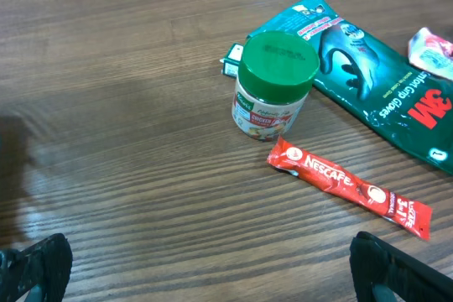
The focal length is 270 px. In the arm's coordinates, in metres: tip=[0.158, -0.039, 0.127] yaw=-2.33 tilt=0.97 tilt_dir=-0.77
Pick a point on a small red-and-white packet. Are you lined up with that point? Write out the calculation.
Small red-and-white packet: pixel (318, 171)
Spot straight below the gripper: (207, 279)
Error right in the picture ~ 0.103 m
Error up in the picture ~ 0.092 m
Picture right, in the arm's axes = (cos(yaw), sin(yaw)) = (cos(-2.33), sin(-2.33)) = (-0.688, -0.725)
Picture up, in the arm's axes = (-sin(yaw), cos(yaw)) = (0.725, -0.688)
Move = error right * picture right + error up * picture up = 0.103 * (-0.688, -0.725) + 0.092 * (0.725, -0.688) = (-0.004, -0.138) m
Goal = tip + move = (0.158, -0.039) + (-0.004, -0.138) = (0.154, -0.177) m
Distance to move = sqrt((-0.004)**2 + (-0.138)**2) = 0.138 m
Lined up (within 0.02 m)? 0.138 >= 0.02, so no
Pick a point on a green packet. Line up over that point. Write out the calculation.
Green packet: pixel (417, 108)
Spot straight below the gripper: (207, 279)
Error right in the picture ~ 0.225 m
Error up in the picture ~ 0.168 m
Picture right, in the arm's axes = (cos(yaw), sin(yaw)) = (cos(-2.33), sin(-2.33)) = (-0.688, -0.725)
Picture up, in the arm's axes = (-sin(yaw), cos(yaw)) = (0.725, -0.688)
Move = error right * picture right + error up * picture up = 0.225 * (-0.688, -0.725) + 0.168 * (0.725, -0.688) = (-0.033, -0.279) m
Goal = tip + move = (0.158, -0.039) + (-0.033, -0.279) = (0.125, -0.318) m
Distance to move = sqrt((-0.033)**2 + (-0.279)**2) = 0.281 m
Lined up already (within 0.02 m)? 0.281 >= 0.02, so no
